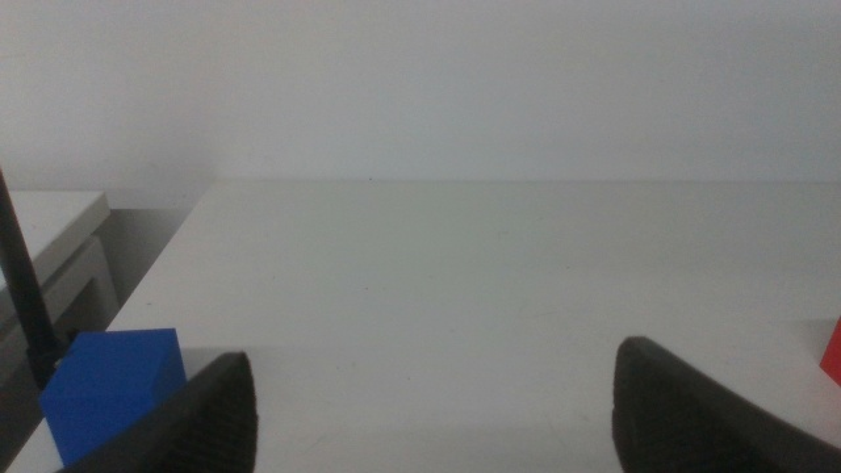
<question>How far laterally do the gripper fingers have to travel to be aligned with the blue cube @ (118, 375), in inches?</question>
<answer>left 6.1 in</answer>
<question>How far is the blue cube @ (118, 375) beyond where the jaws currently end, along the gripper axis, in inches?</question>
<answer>6.2 in</answer>
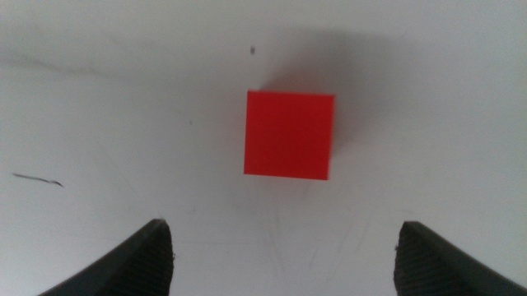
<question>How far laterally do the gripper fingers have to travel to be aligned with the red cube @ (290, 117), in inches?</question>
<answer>right 0.3 in</answer>
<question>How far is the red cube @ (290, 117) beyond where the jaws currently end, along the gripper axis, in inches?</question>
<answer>4.1 in</answer>
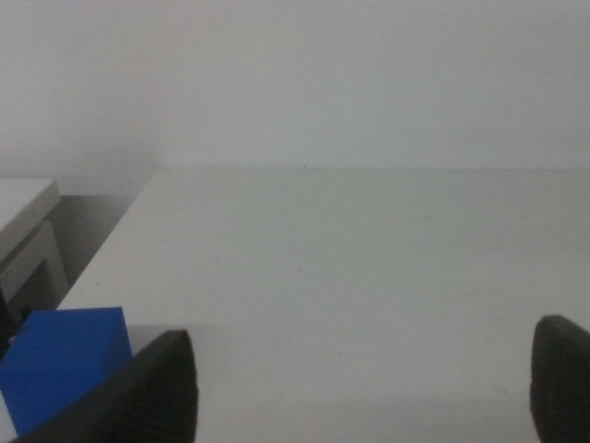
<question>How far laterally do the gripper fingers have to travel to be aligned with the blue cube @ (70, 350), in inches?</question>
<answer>left 6.1 in</answer>
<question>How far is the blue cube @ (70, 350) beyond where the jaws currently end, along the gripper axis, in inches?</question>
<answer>6.2 in</answer>
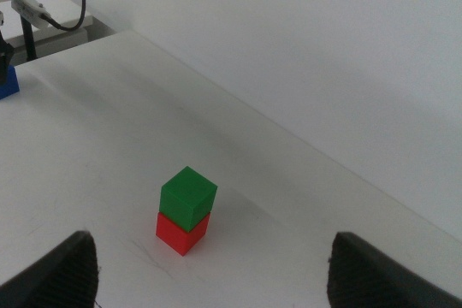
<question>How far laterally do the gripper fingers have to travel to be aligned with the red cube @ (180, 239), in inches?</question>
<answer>left 1.1 in</answer>
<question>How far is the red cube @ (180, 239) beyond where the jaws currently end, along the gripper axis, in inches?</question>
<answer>13.5 in</answer>
